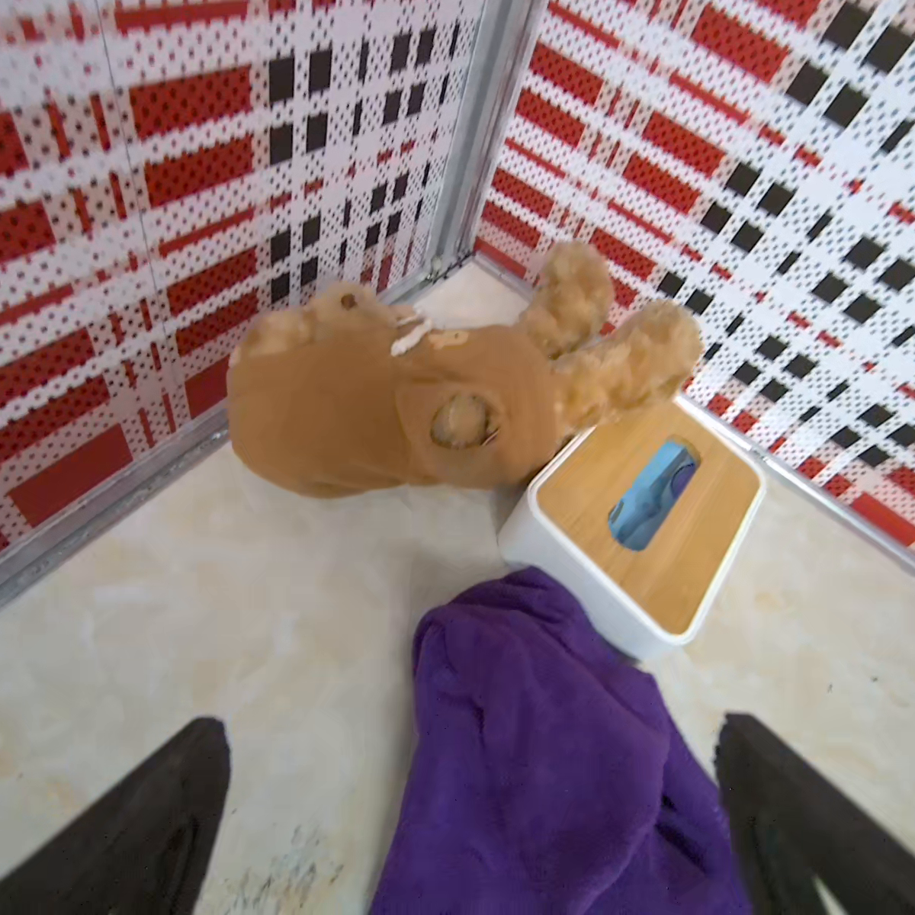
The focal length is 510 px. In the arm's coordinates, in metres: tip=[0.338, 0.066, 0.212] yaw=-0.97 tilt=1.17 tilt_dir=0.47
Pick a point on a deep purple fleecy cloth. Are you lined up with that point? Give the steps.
Deep purple fleecy cloth: pixel (560, 808)
Spot straight below the gripper: (339, 835)
Offset right in the picture ≈ 0.091 m
Offset up in the picture ≈ 0.007 m
Picture right, in the arm's axes = (cos(yaw), sin(yaw)) = (cos(-0.97), sin(-0.97)) = (0.565, -0.825)
Picture up, in the arm's axes = (-sin(yaw), cos(yaw)) = (0.825, 0.565)
Move = offset right · picture right + offset up · picture up = 0.091 · (0.565, -0.825) + 0.007 · (0.825, 0.565) = (0.057, -0.071) m
New position = tip + move = (0.338, 0.066) + (0.057, -0.071) = (0.395, -0.005) m
Length of the move = √(0.057² + (-0.071)²) = 0.091 m
Lined up (within 0.02 m)? 0.091 ≥ 0.02, so no
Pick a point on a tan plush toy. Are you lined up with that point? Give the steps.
Tan plush toy: pixel (347, 417)
Spot straight below the gripper: (339, 835)
Offset right in the picture ≈ -0.032 m
Offset up in the picture ≈ 0.173 m
Picture right, in the arm's axes = (cos(yaw), sin(yaw)) = (cos(-0.97), sin(-0.97)) = (0.565, -0.825)
Picture up, in the arm's axes = (-sin(yaw), cos(yaw)) = (0.825, 0.565)
Move = offset right · picture right + offset up · picture up = -0.032 · (0.565, -0.825) + 0.173 · (0.825, 0.565) = (0.125, 0.124) m
New position = tip + move = (0.338, 0.066) + (0.125, 0.124) = (0.463, 0.190) m
Length of the move = √(0.125² + 0.124²) = 0.176 m
Lined up (within 0.02 m)? 0.176 ≥ 0.02, so no
